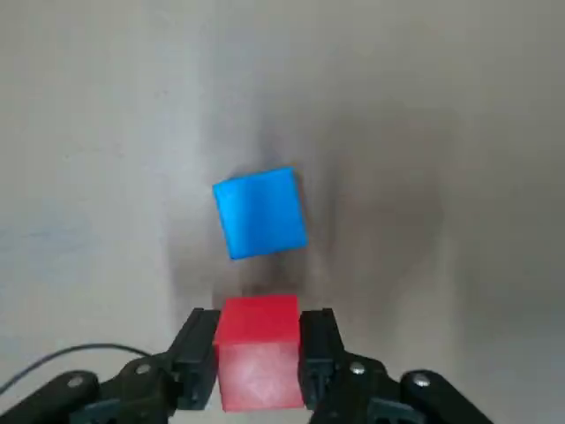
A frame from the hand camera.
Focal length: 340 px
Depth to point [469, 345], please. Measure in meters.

0.199 meters.

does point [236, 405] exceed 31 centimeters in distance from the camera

No.

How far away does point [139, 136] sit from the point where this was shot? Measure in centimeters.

Roughly 17.6 centimeters.

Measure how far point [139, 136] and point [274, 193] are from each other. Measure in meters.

0.081 meters

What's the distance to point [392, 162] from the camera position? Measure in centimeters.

Approximately 18.1 centimeters.

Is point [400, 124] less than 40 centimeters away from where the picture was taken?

Yes.

